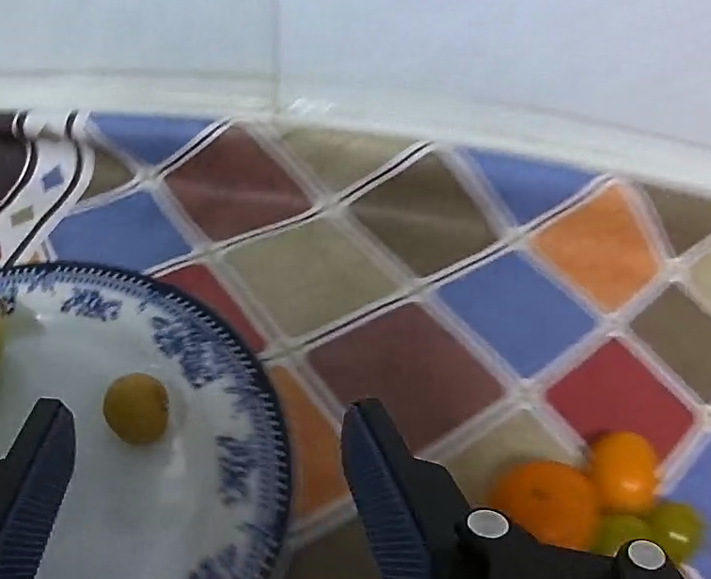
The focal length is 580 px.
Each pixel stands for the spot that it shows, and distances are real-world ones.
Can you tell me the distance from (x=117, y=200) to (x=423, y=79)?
19.3cm

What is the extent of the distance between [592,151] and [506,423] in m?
0.179

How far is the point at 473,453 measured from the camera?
0.231 m

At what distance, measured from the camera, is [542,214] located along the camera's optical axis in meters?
0.322

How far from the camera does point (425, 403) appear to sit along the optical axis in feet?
0.806

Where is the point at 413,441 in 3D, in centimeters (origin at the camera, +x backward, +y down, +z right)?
(-23.2, 6.1, 2.5)

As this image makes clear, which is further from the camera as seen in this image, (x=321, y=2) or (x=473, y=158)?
(x=473, y=158)

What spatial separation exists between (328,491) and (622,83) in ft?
0.892

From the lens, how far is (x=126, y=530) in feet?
0.598

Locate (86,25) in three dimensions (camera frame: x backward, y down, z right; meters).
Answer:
(-0.292, -0.158, -0.154)

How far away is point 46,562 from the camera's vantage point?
16.8cm

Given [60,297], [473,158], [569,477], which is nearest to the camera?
[569,477]

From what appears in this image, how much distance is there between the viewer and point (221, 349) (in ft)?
0.774

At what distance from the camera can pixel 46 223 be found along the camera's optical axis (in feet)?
0.979

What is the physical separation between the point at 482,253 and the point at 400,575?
0.251 meters

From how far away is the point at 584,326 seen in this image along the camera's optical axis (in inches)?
11.39

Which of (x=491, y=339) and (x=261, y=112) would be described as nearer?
(x=491, y=339)

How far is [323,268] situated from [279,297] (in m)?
0.030

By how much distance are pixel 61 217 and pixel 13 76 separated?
0.112 m

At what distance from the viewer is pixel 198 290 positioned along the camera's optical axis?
0.908 ft

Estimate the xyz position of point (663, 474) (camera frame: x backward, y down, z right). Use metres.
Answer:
(-0.229, 0.083, 0.145)

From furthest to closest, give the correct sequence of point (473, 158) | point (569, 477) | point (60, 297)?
point (473, 158) → point (60, 297) → point (569, 477)
